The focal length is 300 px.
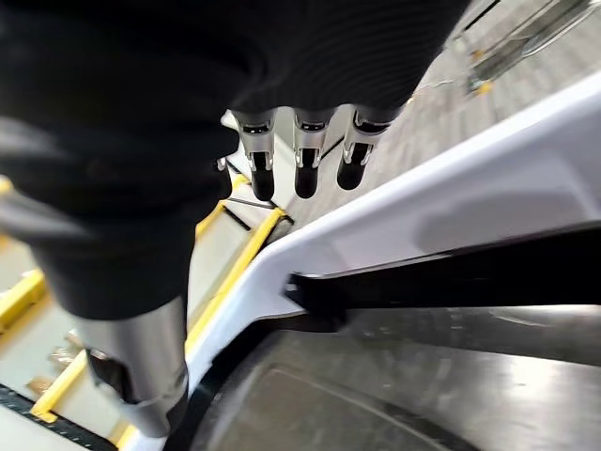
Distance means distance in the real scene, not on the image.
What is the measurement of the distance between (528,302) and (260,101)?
14.1 centimetres

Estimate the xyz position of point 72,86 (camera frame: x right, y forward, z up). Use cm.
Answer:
(-3.1, 4.3, 2.2)

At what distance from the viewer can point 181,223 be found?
0.064 meters

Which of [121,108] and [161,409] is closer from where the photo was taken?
[121,108]

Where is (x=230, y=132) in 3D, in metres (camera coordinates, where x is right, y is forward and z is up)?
(-0.012, 0.065, 0.023)

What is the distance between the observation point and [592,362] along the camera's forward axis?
4.12 inches

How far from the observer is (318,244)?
0.821 ft

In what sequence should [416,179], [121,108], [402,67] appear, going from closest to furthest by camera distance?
[121,108]
[402,67]
[416,179]

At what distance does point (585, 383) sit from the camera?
0.336 feet

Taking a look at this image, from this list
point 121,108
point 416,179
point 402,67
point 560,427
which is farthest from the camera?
point 416,179

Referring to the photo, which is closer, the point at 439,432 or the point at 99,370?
the point at 99,370

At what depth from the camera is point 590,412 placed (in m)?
0.097

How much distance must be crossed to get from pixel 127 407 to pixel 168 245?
0.055 metres

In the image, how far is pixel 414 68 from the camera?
7.4 cm

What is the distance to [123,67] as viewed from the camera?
1.72 inches

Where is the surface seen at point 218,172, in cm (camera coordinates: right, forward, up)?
(-1.6, 6.9, 1.6)

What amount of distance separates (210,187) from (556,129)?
0.136 metres

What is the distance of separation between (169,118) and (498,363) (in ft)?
0.504

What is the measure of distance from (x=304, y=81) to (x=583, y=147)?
0.117 metres

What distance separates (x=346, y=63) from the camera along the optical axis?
0.229 feet

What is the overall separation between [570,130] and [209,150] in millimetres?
137

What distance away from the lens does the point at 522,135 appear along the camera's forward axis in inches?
4.91

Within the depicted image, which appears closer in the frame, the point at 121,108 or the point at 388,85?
the point at 121,108
